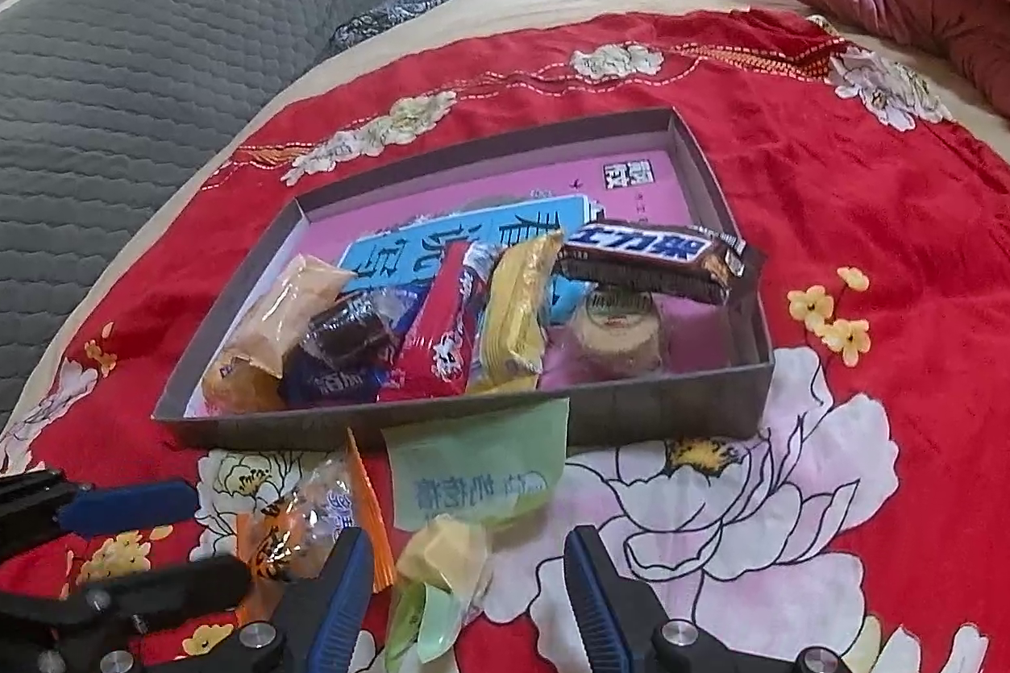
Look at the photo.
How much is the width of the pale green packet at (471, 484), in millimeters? about 39 millimeters
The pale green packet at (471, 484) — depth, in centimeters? about 17.1 centimeters
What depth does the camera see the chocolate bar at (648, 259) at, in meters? about 0.160 meters
